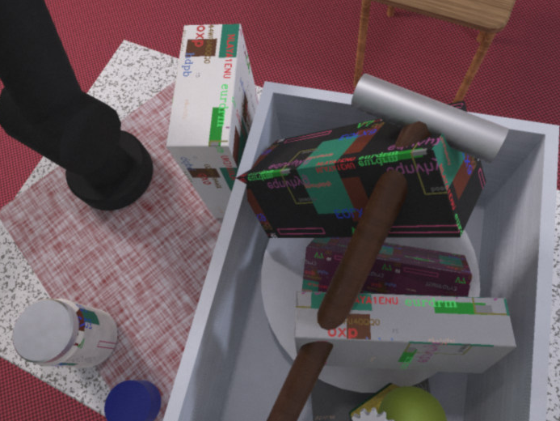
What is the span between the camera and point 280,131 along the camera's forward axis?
1.775 feet

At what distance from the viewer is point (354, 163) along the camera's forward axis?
1.116 feet

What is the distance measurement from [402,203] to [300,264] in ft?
0.69

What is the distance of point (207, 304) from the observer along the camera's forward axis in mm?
392

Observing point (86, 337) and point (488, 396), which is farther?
point (86, 337)

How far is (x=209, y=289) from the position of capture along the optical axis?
39.7 centimetres

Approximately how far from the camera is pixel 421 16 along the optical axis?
6.000ft

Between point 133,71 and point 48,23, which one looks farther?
point 133,71

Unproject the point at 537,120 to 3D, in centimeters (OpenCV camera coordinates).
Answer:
(96.0, -33.5, 160.8)

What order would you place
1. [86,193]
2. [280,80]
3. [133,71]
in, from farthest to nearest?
[280,80] → [133,71] → [86,193]

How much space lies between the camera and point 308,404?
50.6 centimetres

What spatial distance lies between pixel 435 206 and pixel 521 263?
6.23 inches

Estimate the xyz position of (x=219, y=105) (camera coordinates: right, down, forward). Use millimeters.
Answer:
(-59, -103, 430)

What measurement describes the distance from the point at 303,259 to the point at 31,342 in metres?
0.31

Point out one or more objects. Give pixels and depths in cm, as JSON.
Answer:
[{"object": "jar", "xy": [64, 333], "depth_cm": 45.9}, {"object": "cylinder", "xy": [132, 405], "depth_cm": 49.5}, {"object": "box", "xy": [411, 332], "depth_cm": 34.6}]

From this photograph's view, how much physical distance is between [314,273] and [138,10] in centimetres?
194.6

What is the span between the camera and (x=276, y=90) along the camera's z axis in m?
0.47

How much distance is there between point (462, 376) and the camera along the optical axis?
50.1 centimetres
